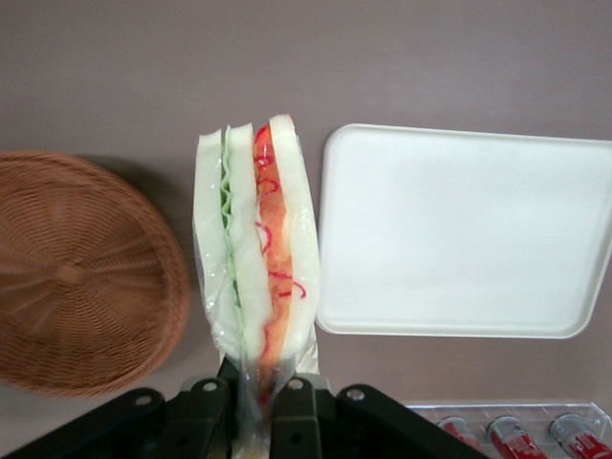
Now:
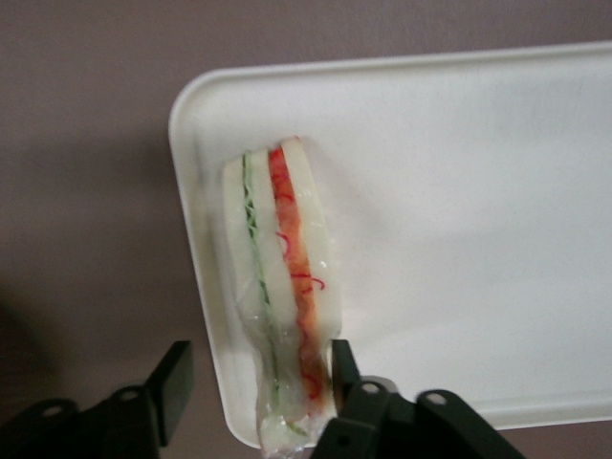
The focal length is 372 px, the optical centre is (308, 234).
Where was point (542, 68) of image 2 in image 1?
[507, 143]
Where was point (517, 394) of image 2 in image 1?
[480, 319]
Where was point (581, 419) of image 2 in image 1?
[513, 338]
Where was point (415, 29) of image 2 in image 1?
[451, 117]
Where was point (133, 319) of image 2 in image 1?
hidden
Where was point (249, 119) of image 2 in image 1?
[367, 146]
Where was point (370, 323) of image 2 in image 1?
[406, 263]
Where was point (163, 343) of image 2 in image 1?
hidden
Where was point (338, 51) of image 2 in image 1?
[414, 121]
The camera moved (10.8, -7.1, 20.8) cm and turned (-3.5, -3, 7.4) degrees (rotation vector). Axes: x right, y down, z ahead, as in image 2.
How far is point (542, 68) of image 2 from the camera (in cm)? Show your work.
In image 1: (507, 143)
Lens distortion: small
With the camera's turn undone = (507, 143) rotated by (3.5, 3, -7.4) degrees = (521, 88)
Disparity in x = 521 - 542 = -21 px
Pixels from centre = 521 - 308 = 213 px
Depth = (focal length * move right - pixels from centre * move ahead) / disparity = (372 * 10.8 - 213 * 20.8) / (-21) = (4017.6 - 4430.4) / (-21) = -412.8 / (-21) = 19.7 cm
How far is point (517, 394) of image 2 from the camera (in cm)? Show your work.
In image 1: (480, 319)
Lens distortion: small
With the camera's turn undone = (480, 319) rotated by (3.5, 3, -7.4) degrees = (511, 273)
Disparity in y = 273 - 394 = -121 px
Pixels from centre = 273 - 234 = 39 px
Depth = (focal length * move down - pixels from centre * move ahead) / disparity = (372 * (-7.1) - 39 * 20.8) / (-121) = (-2641.2 - 811.2) / (-121) = -3452.4 / (-121) = 28.5 cm
